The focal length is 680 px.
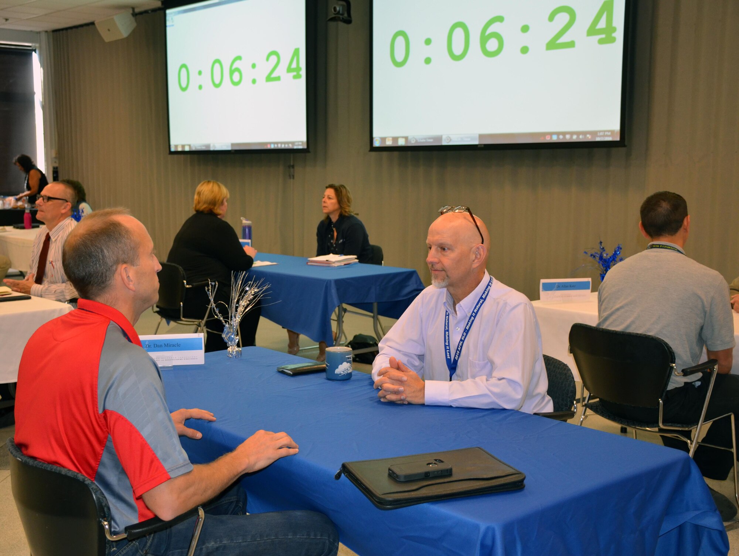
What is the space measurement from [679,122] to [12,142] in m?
9.58

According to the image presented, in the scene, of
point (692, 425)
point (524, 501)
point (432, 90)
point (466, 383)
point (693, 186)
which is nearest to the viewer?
point (524, 501)

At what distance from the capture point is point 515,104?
5.25m

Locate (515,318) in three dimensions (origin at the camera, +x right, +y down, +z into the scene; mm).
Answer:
(421, 117, 1967)

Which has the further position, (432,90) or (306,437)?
(432,90)

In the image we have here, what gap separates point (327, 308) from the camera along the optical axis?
4.24m

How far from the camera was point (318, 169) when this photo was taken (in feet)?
23.4

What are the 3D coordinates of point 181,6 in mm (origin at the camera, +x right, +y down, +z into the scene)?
(-2156, -3125, 7852)

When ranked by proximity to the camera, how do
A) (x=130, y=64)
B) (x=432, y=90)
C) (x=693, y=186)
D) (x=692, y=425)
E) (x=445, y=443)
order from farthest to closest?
1. (x=130, y=64)
2. (x=432, y=90)
3. (x=693, y=186)
4. (x=692, y=425)
5. (x=445, y=443)

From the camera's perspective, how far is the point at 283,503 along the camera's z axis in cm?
164

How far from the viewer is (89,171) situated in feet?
33.4

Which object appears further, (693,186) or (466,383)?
(693,186)

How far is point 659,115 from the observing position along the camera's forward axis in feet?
15.6

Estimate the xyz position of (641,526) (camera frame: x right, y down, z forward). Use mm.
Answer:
(557, 509, 1398)

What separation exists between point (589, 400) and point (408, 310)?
1052 mm

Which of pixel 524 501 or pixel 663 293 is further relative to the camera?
pixel 663 293

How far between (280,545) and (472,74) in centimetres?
469

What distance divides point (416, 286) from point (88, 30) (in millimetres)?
7502

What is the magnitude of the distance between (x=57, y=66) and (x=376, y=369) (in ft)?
33.4

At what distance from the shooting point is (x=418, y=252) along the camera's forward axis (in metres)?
6.44

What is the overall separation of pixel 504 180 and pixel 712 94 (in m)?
1.68

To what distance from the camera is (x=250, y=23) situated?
711cm

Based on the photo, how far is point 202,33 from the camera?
7625mm
